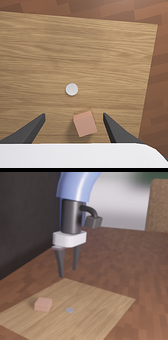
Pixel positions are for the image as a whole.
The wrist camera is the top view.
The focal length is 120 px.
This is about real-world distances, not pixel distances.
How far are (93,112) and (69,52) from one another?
13.1 cm

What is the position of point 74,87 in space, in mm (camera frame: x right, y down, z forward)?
(-20, 6, 247)

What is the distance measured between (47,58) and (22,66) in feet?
0.165

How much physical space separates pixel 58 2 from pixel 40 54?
9.8 centimetres

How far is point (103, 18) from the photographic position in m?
0.227

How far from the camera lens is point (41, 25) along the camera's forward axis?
8.80 inches

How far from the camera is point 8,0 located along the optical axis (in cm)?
21.4

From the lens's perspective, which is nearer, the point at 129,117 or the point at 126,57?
the point at 126,57

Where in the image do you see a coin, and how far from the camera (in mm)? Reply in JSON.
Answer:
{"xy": [71, 89], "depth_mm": 247}

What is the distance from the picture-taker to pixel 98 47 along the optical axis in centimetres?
23.6

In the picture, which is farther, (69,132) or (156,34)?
(69,132)

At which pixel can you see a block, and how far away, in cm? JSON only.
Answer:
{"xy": [84, 123], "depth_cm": 24.3}

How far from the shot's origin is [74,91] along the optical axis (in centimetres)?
24.9

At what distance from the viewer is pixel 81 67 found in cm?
24.2

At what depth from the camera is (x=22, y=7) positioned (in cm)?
21.7

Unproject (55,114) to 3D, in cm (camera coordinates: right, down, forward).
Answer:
(-5.9, 6.3, 25.8)

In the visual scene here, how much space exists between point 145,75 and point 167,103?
0.080 metres

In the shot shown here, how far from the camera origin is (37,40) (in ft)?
0.748
